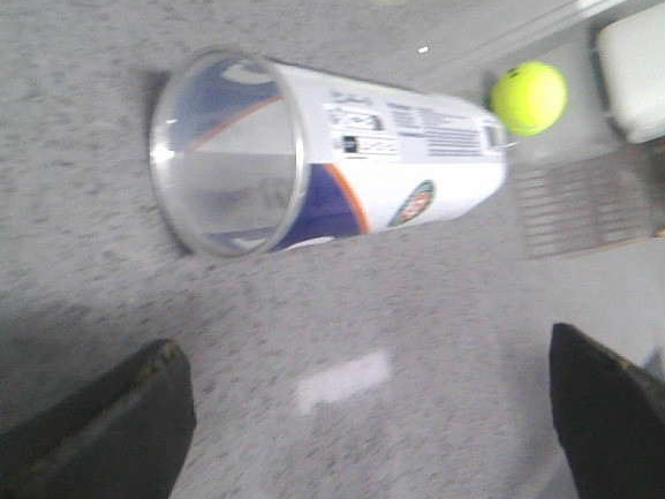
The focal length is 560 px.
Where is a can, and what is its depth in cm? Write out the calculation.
Position in the image: (244, 152)
Opposite edges: (307, 243), (344, 76)
Apparent size = √((344 − 307)² + (243 − 76)²) = 171 px
Physical size ≈ 6.4 cm
Distance = focal length × physical size ÷ apparent size = 560 × 6.4 ÷ 171 = 21.0 cm
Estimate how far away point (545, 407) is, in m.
0.474
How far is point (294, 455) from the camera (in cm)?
24.5
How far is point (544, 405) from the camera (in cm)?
47.3
